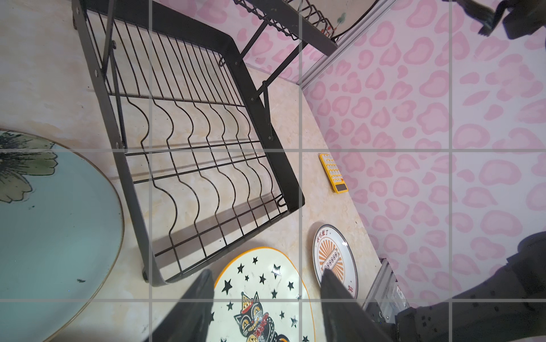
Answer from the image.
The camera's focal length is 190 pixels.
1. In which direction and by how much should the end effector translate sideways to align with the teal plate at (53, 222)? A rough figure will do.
226 millimeters to the left
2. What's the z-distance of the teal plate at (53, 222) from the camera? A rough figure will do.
about 204 millimeters
